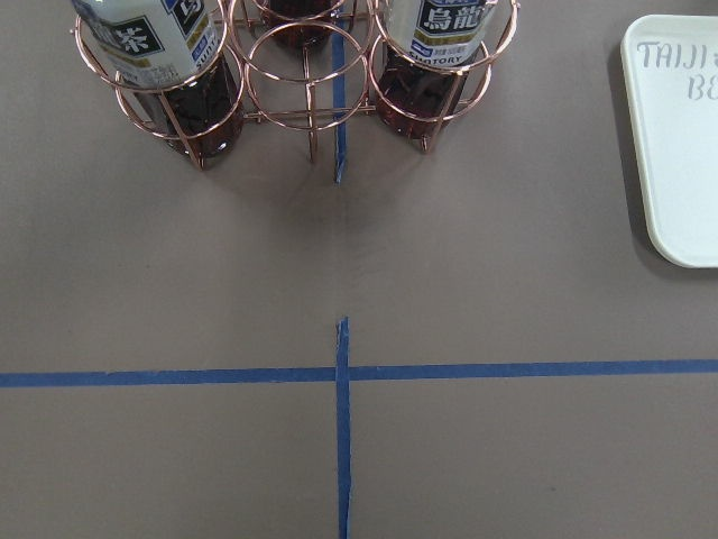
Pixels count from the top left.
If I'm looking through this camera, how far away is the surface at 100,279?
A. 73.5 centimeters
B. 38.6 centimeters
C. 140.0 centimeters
B
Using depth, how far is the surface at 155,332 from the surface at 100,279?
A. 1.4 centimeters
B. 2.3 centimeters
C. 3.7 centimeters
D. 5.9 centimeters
D
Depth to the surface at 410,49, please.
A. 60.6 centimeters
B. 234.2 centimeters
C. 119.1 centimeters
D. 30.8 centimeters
D
